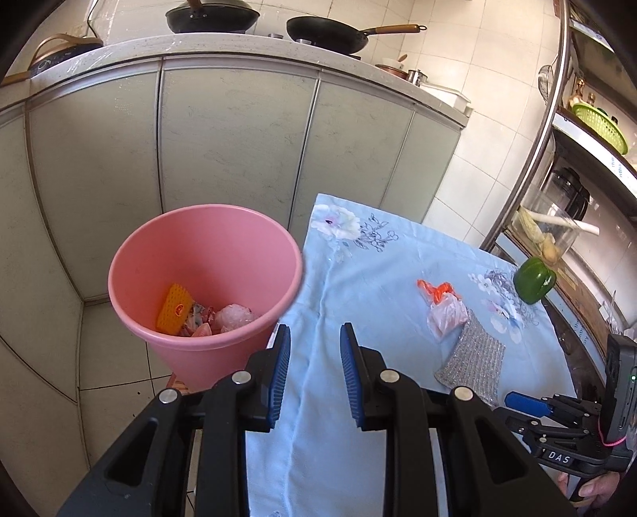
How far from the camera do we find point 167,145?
444 mm

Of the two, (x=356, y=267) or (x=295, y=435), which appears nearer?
(x=295, y=435)

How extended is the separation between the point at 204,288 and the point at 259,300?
0.099 meters

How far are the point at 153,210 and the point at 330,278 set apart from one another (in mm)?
542

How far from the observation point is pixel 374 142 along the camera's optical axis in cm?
72.4

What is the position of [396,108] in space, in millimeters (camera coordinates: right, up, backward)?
(264, 537, -655)

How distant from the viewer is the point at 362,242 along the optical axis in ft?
1.146

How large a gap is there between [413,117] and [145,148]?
0.840 meters

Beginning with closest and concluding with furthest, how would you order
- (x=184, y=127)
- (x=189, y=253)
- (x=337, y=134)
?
(x=189, y=253)
(x=184, y=127)
(x=337, y=134)

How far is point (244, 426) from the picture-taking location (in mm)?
64

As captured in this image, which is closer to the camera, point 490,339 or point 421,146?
point 490,339

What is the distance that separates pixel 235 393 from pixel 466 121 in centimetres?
124.2

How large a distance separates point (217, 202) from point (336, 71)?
19.31 inches

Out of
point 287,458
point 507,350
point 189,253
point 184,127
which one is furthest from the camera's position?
point 184,127

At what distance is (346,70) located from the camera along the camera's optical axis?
1.607 feet

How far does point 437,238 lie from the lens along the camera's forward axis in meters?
0.403

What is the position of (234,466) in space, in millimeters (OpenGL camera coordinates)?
(-20, -47, -42)

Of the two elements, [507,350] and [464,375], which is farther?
[507,350]

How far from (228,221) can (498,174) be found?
1.060 meters

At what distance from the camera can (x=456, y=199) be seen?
3.285ft

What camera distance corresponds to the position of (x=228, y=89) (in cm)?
42.4

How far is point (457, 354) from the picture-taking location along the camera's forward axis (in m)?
0.236

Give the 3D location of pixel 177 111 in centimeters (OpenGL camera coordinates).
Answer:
(-31.4, 35.9, -39.9)
